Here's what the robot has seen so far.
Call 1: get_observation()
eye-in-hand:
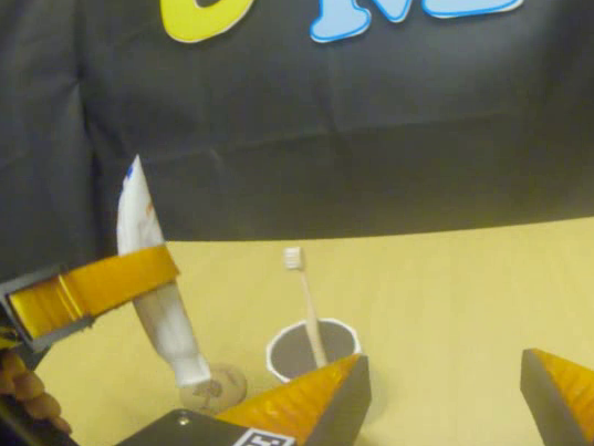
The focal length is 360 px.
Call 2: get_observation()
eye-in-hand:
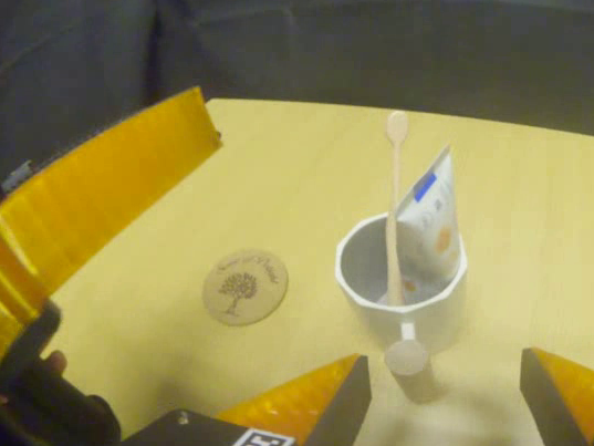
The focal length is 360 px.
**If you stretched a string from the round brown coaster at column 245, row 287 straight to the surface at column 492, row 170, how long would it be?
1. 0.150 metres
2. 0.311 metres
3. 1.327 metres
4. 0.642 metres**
2. 0.311 metres

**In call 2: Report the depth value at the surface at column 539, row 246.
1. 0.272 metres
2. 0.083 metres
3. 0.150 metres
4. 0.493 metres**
1. 0.272 metres

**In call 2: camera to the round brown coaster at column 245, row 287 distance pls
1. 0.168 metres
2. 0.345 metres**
2. 0.345 metres

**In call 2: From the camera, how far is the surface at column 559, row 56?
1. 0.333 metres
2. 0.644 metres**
1. 0.333 metres

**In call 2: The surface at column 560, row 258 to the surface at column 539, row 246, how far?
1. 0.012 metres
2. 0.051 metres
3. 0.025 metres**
3. 0.025 metres

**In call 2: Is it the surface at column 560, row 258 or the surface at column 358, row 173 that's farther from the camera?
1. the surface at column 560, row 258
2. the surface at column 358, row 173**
2. the surface at column 358, row 173

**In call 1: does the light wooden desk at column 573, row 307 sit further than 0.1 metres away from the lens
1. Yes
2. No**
1. Yes

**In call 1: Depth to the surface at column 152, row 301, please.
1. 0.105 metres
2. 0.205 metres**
2. 0.205 metres

